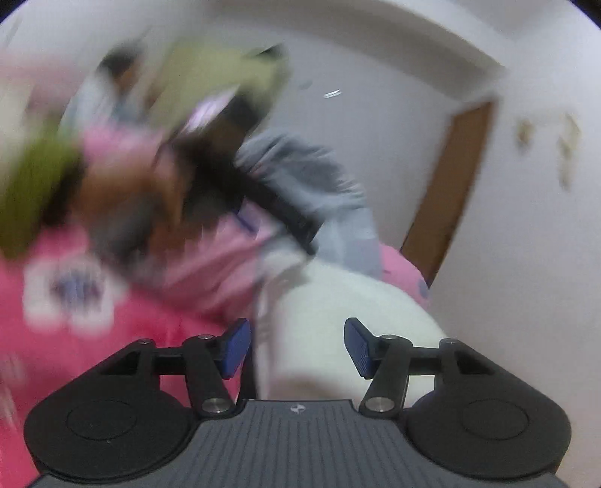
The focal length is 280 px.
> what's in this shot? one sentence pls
A black two-finger gripper is in front of a white item and piled fabrics on pink bedding, with a blurry arm holding a dark device on the left and a brown door behind.
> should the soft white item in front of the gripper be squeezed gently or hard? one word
Gently
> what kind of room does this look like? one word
Bedroom
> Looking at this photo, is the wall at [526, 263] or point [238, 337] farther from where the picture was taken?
wall at [526, 263]
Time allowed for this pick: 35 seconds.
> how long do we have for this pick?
We have 35 seconds for this pick.
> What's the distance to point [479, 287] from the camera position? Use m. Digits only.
1.23
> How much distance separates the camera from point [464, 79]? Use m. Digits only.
2.00
